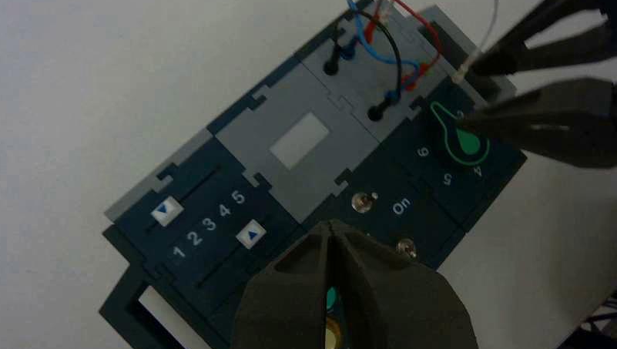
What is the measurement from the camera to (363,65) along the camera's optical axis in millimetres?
301

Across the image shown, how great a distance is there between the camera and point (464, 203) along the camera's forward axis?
0.294 m

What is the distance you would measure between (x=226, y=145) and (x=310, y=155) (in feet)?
0.225

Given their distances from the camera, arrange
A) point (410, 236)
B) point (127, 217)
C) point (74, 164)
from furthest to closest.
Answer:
point (74, 164) → point (410, 236) → point (127, 217)

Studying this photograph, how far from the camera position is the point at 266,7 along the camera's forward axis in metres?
0.387

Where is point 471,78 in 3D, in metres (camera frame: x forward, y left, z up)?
(0.319, -0.156, 0.092)

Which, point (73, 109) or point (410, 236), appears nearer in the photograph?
point (410, 236)

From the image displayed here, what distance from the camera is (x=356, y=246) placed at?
4.21 inches

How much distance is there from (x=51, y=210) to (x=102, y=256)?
0.213 feet

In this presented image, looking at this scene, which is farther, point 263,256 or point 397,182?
point 397,182

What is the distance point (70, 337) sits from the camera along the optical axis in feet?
0.981

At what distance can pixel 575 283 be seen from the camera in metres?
0.394

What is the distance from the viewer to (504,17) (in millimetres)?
441

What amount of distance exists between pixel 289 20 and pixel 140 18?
6.39 inches

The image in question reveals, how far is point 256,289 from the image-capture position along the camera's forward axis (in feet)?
0.261

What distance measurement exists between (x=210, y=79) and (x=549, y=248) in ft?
1.440

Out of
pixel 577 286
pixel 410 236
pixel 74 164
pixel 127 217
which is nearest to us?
pixel 127 217

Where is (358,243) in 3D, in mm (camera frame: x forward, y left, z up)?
(109, -16, -23)

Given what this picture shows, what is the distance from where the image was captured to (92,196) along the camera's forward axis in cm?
32.2

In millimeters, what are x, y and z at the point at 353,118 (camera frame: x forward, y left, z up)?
(291, -39, 49)

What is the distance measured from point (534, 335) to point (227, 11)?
50.8 cm

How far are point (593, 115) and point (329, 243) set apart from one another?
0.135 metres

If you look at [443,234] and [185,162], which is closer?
[185,162]
